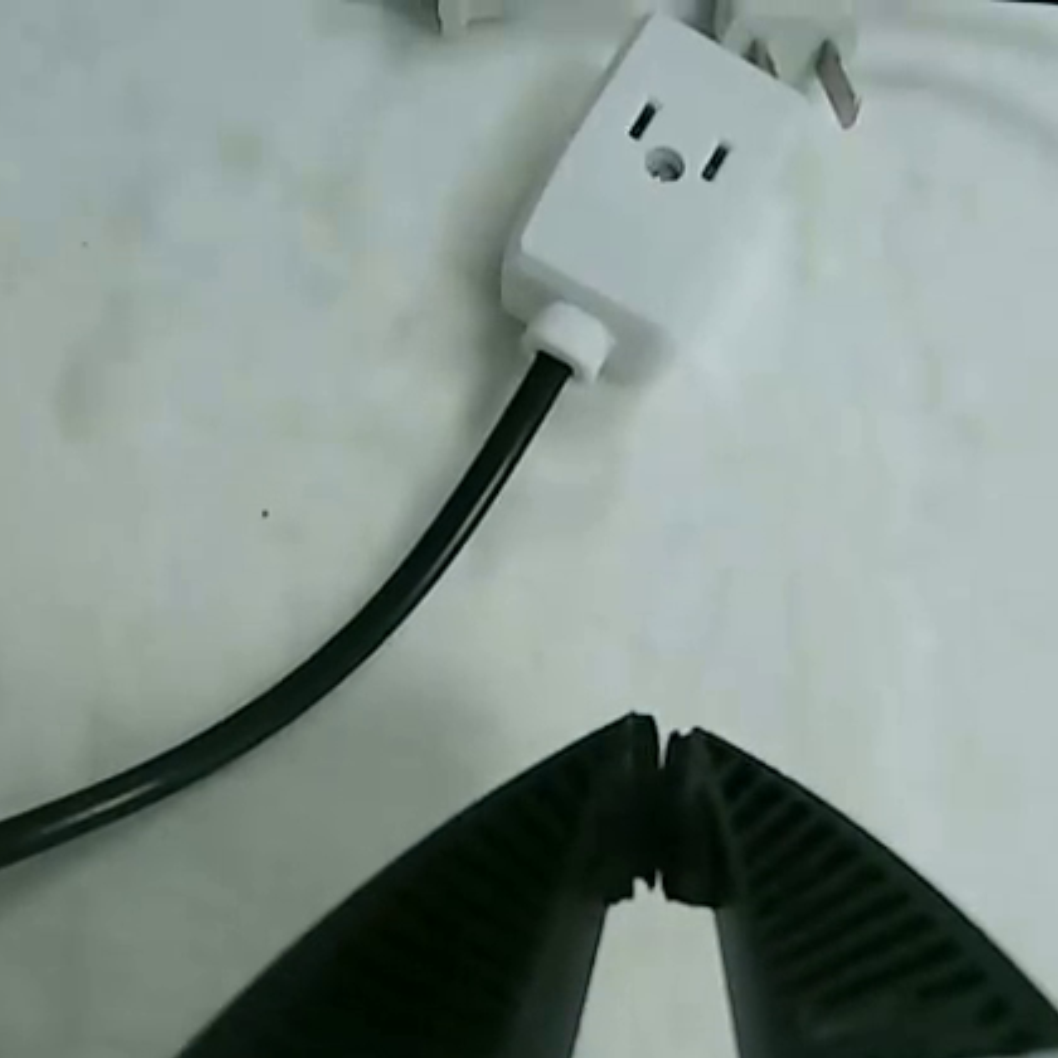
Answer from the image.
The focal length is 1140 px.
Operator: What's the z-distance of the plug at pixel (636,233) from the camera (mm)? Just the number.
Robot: 157
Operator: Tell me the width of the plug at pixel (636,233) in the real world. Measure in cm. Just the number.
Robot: 2.9
